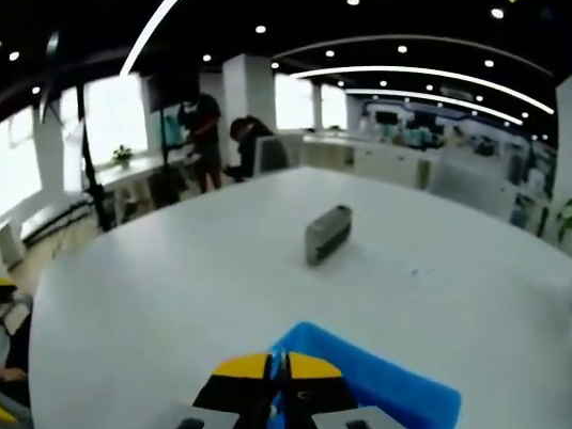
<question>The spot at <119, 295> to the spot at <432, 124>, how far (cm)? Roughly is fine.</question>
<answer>about 582 centimeters</answer>
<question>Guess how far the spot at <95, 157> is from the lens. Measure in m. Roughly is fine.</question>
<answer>about 2.72 meters</answer>
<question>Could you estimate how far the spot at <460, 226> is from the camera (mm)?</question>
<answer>about 489 millimeters</answer>
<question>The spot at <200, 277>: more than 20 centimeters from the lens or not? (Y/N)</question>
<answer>Y</answer>
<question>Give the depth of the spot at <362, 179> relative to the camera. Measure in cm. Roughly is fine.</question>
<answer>about 89 centimeters</answer>
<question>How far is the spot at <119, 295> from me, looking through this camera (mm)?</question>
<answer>about 280 millimeters</answer>
